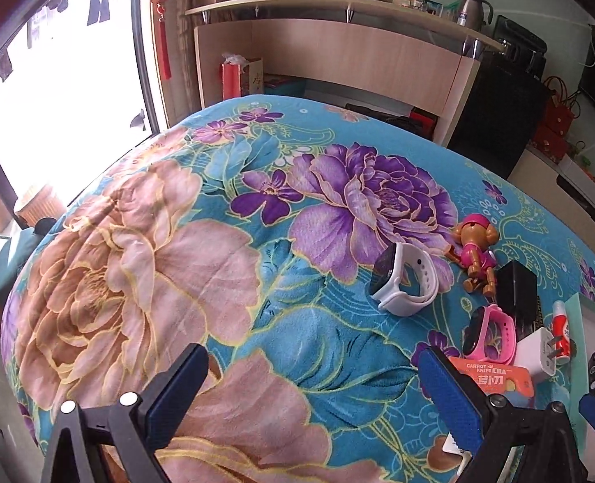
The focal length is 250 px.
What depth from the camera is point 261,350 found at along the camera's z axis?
0.471 ft

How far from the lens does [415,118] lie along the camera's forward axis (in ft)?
3.876

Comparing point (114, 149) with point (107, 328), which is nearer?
point (107, 328)

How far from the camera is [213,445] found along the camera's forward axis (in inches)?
4.09

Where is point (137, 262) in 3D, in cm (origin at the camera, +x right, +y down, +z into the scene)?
(-13.1, 1.3, 17.7)

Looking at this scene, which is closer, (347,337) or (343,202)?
(347,337)

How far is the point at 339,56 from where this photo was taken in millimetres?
1111

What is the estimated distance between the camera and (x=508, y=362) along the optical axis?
0.414ft

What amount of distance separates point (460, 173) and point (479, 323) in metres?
0.239

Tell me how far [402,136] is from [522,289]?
28.8 centimetres

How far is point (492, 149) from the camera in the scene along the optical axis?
0.903 metres

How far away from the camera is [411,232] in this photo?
221 mm

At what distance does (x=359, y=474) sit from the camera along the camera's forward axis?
0.310ft

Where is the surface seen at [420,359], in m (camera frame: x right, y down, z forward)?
(0.057, 0.053, 0.097)

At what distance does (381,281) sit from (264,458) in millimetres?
136

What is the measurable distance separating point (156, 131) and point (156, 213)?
1458 millimetres

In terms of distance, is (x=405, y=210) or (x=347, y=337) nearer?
(x=347, y=337)

